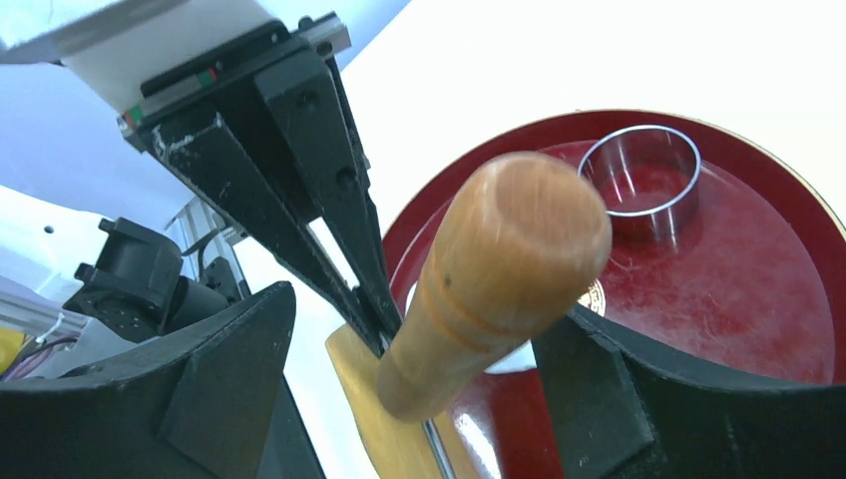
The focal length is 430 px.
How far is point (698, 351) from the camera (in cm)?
23.6
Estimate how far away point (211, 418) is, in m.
0.089
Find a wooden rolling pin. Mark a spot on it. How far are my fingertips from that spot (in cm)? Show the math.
Where the fingertips would meet: at (410, 292), depth ≈ 14.9 cm
Wooden rolling pin: at (521, 246), depth ≈ 6.8 cm
Forward = object depth - fingertip depth = 6.8 - 14.9 = -8.1 cm
Right of the fingertips ≈ 1.9 cm
Down from the fingertips ≈ -1.7 cm
Straight-line distance = √(forward² + right² + down²) = √((-8.1)² + 1.9² + (-1.7)²) = 8.5 cm
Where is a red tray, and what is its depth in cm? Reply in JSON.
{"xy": [729, 294], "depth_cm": 24.2}
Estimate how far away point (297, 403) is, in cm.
36.7
